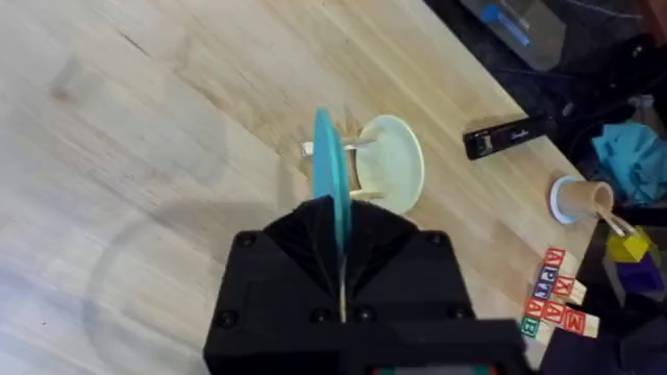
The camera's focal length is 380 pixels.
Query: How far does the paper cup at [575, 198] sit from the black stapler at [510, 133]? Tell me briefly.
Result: Best guess: 0.186m.
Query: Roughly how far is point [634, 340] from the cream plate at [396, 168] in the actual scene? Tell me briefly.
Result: Estimated: 1.027m.
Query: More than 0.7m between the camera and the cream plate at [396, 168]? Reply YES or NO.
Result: NO.
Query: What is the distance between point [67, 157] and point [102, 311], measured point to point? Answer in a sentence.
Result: It's about 0.152m.
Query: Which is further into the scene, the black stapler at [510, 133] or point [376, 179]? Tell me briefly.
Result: Farther: the black stapler at [510, 133]
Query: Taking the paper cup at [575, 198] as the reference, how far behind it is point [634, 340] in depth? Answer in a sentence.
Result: It's 0.401m farther away.
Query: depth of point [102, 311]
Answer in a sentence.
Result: It's 0.369m away.
